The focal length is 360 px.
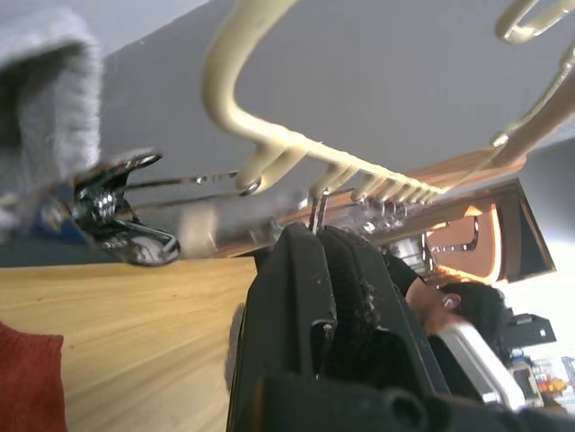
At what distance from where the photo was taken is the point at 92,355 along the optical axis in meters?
0.31

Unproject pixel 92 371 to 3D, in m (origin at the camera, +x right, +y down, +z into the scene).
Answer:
(-0.168, 0.133, 0.302)

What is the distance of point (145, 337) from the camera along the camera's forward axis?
383mm

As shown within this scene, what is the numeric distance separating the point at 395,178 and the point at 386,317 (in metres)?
0.09

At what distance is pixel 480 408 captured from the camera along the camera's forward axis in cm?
5.1

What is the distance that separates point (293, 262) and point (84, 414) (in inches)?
11.82

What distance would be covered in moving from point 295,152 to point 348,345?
1.88 inches

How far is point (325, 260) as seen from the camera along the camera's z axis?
0.243ft

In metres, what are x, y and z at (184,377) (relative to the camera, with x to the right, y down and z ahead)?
(-0.120, 0.187, 0.411)

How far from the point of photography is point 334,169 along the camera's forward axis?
10.9 centimetres

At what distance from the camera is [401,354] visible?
0.197 ft

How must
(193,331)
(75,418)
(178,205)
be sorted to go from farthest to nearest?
(193,331) > (75,418) > (178,205)

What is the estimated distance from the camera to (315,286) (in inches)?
2.63

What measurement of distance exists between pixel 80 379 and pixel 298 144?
304 millimetres

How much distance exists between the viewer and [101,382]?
12.01 inches

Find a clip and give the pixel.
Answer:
[116,211]

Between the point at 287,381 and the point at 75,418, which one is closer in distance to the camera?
the point at 287,381

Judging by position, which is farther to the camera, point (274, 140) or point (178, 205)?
point (178, 205)
